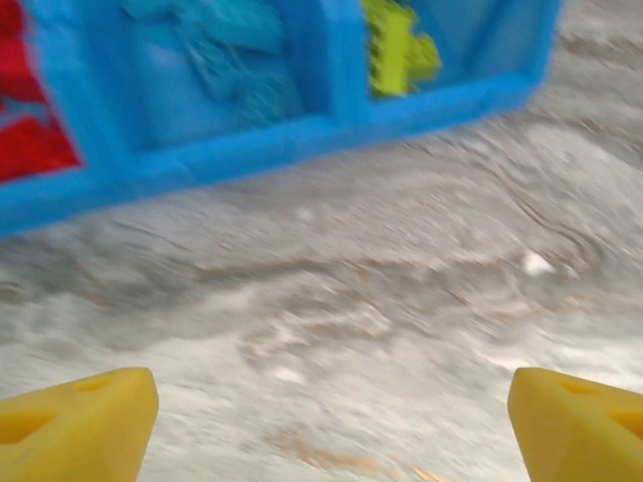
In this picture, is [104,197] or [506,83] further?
[506,83]

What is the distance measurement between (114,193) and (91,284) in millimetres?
68

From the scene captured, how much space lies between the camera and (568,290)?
0.292 m

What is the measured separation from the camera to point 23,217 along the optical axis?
0.245m

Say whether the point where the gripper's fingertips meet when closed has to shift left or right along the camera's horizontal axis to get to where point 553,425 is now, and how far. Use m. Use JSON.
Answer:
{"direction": "right", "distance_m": 0.043}

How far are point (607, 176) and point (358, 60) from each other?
244mm

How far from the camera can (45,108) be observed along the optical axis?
30.8 cm

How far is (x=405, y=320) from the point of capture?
0.276 meters

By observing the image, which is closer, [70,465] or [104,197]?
[70,465]

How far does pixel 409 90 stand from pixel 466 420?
25.4 centimetres

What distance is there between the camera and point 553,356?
0.274 metres

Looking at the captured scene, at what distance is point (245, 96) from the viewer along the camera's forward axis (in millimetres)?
318

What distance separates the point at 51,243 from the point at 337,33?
0.241m

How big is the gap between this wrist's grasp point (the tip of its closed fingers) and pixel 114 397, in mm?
46

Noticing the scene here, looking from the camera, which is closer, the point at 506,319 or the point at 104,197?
the point at 104,197

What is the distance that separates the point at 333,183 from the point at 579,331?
211 mm

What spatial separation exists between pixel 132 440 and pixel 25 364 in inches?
8.92

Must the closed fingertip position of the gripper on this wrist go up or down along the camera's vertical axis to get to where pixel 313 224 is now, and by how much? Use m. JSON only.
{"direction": "up", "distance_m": 0.048}

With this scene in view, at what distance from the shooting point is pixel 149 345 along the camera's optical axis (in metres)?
0.258

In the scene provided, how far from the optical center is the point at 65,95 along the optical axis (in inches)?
8.01

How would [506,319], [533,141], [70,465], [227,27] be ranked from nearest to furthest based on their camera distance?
[70,465] → [506,319] → [227,27] → [533,141]

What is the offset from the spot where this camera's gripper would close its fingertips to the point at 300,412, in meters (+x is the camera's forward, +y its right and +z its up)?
(0.157, -0.018, -0.074)

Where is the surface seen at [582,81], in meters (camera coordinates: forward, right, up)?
(0.367, 0.241, 0.151)

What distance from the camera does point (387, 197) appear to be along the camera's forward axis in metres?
0.309

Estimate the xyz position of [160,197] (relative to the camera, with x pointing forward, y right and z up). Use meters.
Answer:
(0.296, -0.125, 0.033)

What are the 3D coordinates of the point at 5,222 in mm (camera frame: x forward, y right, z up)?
(244, -201, 12)

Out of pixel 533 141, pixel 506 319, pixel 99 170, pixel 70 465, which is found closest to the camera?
pixel 70 465
